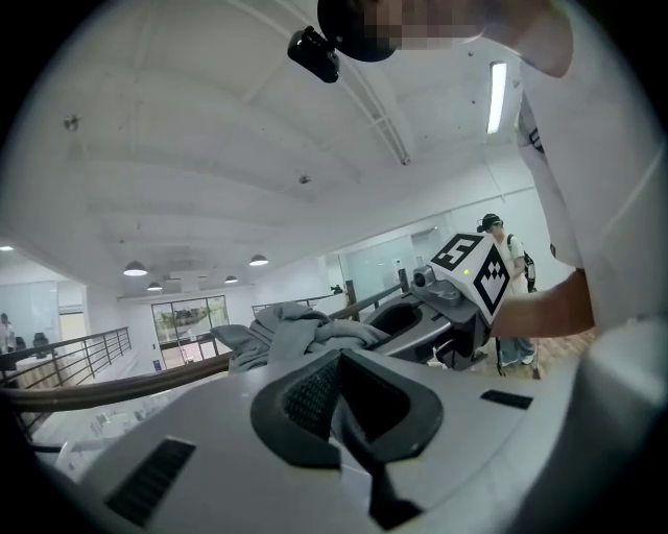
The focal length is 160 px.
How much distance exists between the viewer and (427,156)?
246.7cm

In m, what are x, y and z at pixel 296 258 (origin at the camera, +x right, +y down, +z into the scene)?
(-1.207, -0.331, 4.656)

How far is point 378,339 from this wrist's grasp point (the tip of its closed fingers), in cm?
7.7

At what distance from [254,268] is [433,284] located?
6.802 metres

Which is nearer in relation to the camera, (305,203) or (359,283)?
(305,203)

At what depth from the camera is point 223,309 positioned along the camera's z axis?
592.1 cm

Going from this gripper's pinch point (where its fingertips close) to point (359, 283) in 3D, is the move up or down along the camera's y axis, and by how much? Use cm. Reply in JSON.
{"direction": "down", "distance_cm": 43.1}

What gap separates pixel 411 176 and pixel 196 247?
6321mm

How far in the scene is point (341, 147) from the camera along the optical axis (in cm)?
240.4

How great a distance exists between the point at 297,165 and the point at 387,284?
13.334ft

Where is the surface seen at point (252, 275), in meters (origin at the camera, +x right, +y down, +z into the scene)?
(-3.486, 0.278, 6.020)

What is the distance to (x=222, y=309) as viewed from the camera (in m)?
5.884

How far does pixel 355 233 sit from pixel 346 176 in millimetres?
1270

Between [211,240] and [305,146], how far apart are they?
405.1cm

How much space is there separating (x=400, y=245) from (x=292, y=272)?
3.613 meters

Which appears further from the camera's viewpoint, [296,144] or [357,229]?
[357,229]

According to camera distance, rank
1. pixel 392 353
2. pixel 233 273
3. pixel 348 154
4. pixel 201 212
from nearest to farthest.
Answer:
pixel 392 353 → pixel 348 154 → pixel 201 212 → pixel 233 273

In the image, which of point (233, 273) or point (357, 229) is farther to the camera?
point (233, 273)

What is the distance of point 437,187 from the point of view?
247.2 cm

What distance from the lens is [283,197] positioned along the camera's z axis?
3.554m

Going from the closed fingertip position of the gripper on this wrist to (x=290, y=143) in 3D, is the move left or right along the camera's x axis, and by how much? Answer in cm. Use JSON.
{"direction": "left", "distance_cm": 77.0}

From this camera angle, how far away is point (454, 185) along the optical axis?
7.517 ft

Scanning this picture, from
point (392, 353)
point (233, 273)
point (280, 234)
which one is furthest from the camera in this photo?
point (233, 273)

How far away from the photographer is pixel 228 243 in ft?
14.901

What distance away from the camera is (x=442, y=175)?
2389 millimetres

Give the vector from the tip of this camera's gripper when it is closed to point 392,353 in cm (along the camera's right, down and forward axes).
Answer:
(4.5, 2.7, 2.6)

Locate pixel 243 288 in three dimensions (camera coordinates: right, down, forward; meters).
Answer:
(-4.058, 0.841, 6.263)
